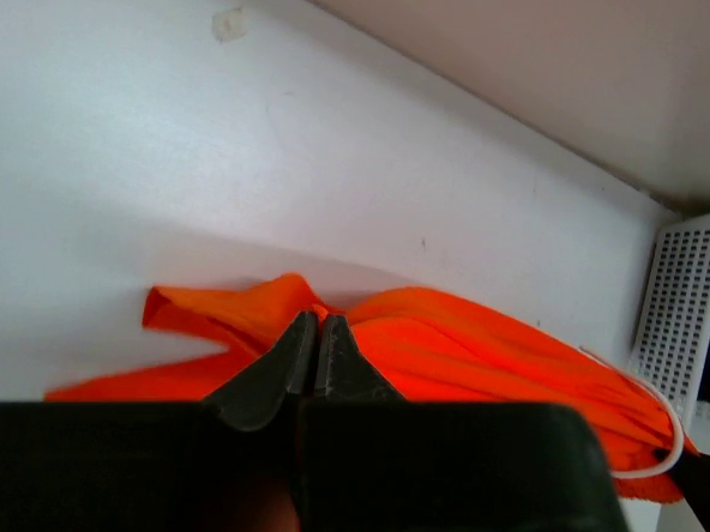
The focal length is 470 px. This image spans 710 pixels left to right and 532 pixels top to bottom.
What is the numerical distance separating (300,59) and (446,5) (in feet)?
0.408

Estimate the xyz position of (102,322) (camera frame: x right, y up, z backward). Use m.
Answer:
(-0.186, -0.042, -0.338)

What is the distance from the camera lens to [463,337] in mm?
385

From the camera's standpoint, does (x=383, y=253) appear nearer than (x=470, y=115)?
Yes

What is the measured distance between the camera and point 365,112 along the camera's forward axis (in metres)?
0.434

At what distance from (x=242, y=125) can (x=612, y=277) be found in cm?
52.7

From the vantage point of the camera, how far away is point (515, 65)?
16.50 inches

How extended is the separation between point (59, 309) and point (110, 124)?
0.138 meters

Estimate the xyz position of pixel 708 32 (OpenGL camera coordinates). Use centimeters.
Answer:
(23.3, 15.4, -31.9)

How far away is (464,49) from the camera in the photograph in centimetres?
41.4

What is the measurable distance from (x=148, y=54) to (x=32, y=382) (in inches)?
9.82

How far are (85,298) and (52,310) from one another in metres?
0.023

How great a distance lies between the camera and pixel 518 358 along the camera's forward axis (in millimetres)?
388

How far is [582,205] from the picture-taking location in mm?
599

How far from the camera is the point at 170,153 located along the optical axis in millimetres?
353

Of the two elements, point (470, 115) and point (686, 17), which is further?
point (470, 115)

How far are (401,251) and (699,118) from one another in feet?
0.955

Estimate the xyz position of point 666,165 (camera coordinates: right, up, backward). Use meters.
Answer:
(0.360, 0.116, -0.554)

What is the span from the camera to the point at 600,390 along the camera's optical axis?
0.395m

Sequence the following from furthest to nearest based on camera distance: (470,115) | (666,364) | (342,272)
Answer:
(666,364) → (470,115) → (342,272)

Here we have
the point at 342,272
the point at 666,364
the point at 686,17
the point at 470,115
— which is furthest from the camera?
the point at 666,364

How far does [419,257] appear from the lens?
477mm

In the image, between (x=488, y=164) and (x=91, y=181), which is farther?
(x=488, y=164)
